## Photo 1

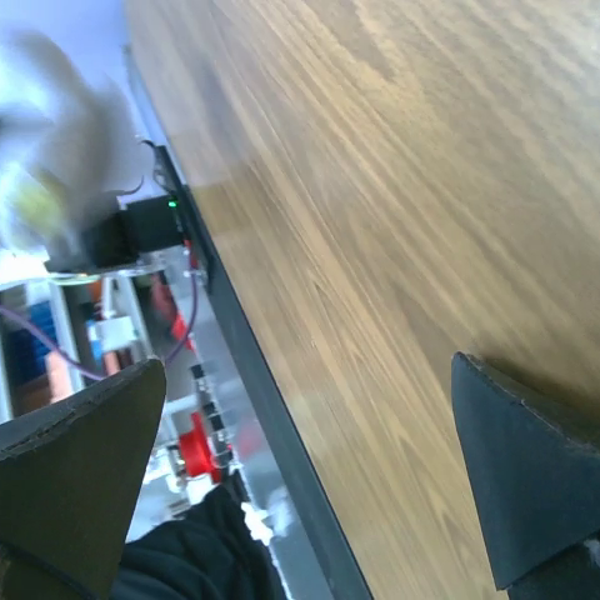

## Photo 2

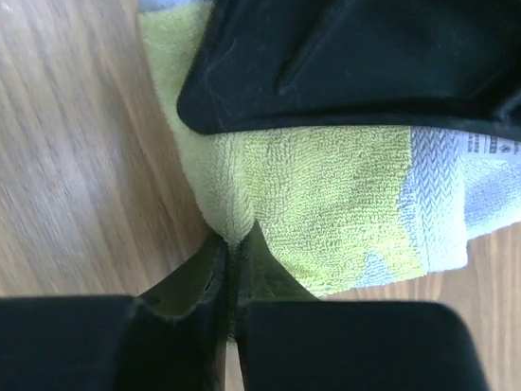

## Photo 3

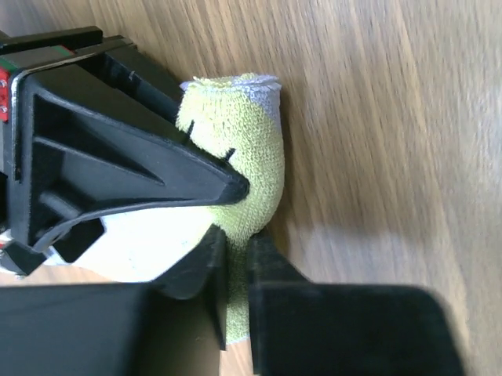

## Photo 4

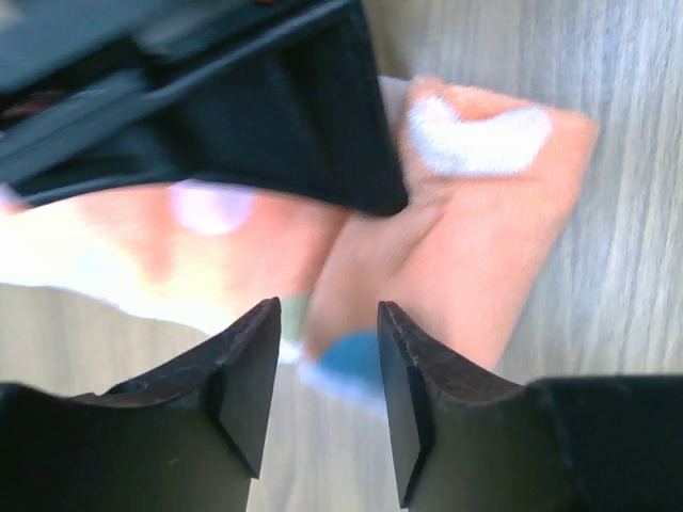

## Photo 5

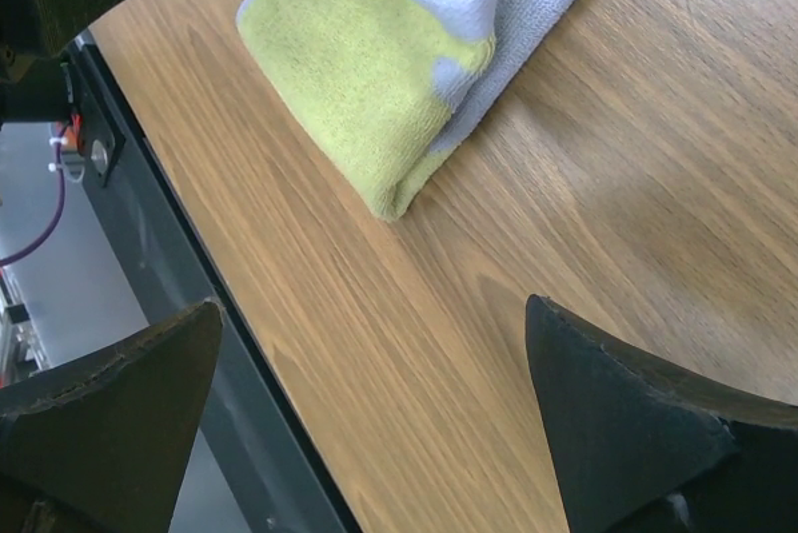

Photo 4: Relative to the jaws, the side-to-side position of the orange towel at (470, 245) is 5 cm right.
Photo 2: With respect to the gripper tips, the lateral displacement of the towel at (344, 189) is 4 cm right.
